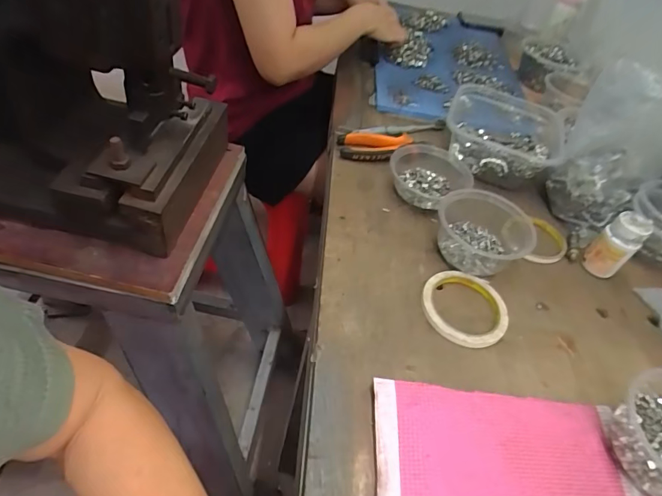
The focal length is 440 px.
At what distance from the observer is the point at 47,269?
0.501 metres

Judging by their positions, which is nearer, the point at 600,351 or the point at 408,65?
the point at 600,351

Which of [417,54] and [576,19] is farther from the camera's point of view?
[576,19]

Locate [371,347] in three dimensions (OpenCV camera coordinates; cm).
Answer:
(4.1, 10.1, 45.3)

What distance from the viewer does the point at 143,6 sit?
1.342 feet

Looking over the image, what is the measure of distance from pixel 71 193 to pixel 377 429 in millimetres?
401

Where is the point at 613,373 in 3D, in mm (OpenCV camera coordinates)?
(304, 135, 479)

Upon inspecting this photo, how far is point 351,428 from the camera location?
395 millimetres

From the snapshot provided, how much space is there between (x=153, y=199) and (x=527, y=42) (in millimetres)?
823

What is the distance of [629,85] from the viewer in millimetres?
531

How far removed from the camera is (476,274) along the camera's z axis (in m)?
0.537

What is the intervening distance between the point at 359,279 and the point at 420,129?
0.349m

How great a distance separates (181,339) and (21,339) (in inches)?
12.39

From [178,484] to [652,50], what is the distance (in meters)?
1.440

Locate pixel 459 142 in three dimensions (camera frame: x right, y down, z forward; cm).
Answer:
(19.5, -16.1, 67.6)

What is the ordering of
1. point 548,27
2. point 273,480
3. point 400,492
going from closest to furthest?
point 400,492 < point 273,480 < point 548,27

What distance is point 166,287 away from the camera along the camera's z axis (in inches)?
19.88

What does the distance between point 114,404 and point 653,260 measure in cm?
68.9

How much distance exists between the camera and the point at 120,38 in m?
0.432

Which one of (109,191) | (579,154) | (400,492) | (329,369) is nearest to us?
(400,492)

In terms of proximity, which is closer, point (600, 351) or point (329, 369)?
point (329, 369)

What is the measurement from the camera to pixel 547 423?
421mm

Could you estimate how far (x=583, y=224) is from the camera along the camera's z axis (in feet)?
2.055
